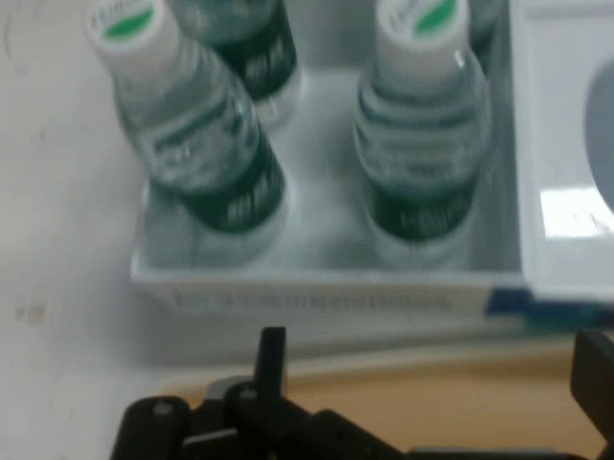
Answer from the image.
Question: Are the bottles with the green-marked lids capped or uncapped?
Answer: Capped.

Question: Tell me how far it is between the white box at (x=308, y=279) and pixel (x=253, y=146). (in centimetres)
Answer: distance from the white box at (x=308, y=279) to pixel (x=253, y=146) is roughly 7.0 centimeters

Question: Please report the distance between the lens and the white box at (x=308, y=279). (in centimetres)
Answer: The white box at (x=308, y=279) sits 30.7 centimeters from the camera.

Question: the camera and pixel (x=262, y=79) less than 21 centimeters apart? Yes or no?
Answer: No

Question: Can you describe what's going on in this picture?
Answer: A slightly blurry view looks down on several clear bottles with dark green labels, sitting in a shallow pale tray or box on a whitish surface. Part of a white object with a grey rounded area is at the right, and something tan or orange lies near the bottom. Black gripper parts poke in along the lower edge.

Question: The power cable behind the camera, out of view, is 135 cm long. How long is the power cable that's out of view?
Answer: The power cable is 135 cm long.

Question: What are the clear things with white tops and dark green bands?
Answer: They are plastic drink bottles with dark green labels.

